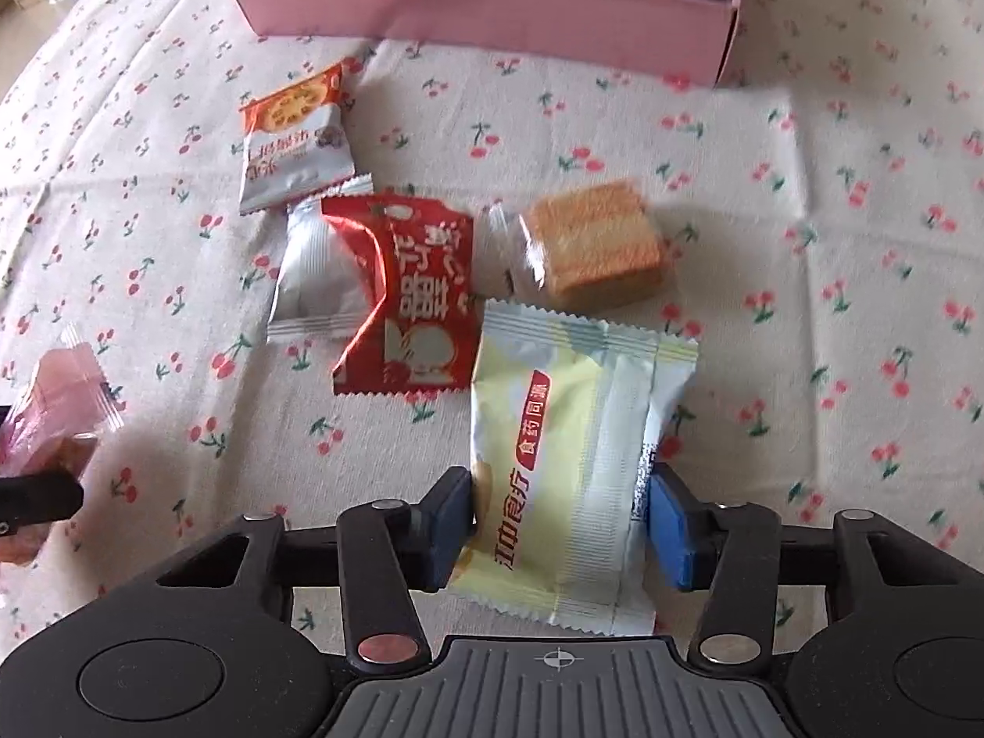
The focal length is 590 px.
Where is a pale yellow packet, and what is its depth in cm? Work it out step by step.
Pixel: (560, 389)
Edges: (550, 623), (582, 318)
Apparent span = √((582 − 550)² + (623 − 318)²) = 307 px
Physical span ≈ 7.4 cm
Depth = focal length × physical span / apparent span = 590 × 7.4 / 307 = 14.2 cm
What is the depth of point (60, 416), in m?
0.135
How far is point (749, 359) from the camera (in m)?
0.185
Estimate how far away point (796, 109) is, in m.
0.230
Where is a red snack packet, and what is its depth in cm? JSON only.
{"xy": [417, 339], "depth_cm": 16.8}
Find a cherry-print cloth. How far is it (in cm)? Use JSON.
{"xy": [912, 287], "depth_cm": 19.3}
